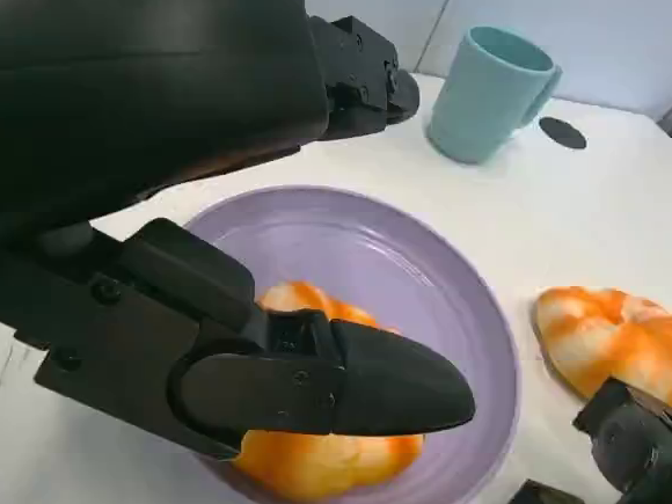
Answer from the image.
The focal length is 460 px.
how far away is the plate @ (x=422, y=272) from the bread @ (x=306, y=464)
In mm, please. 155 millimetres
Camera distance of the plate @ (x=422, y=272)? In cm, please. 30.2 centimetres
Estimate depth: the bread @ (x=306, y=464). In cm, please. 18.2 centimetres
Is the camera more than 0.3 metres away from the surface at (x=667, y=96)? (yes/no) yes
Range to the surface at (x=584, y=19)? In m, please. 0.470 metres
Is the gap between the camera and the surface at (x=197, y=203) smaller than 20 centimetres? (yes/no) no
